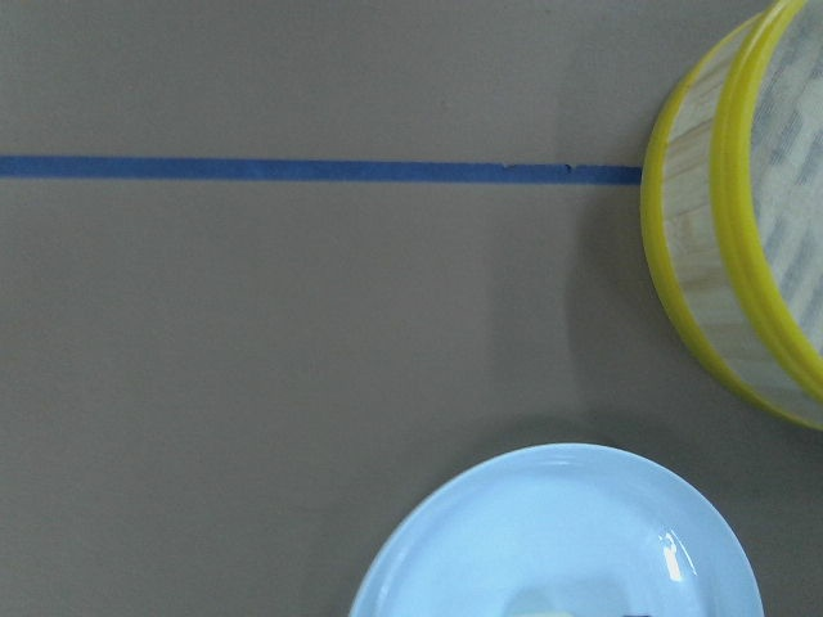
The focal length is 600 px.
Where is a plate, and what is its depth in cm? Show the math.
Position in the image: (575, 530)
Edge pixels: (396, 530), (731, 530)
Apparent span = 731 − 396 = 335 px
Actual span ≈ 14.6 cm
Distance = focal length × actual span ÷ apparent span = 600 × 14.6 ÷ 335 = 26.1 cm
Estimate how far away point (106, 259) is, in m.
0.26
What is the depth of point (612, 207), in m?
0.29
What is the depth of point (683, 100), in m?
0.27
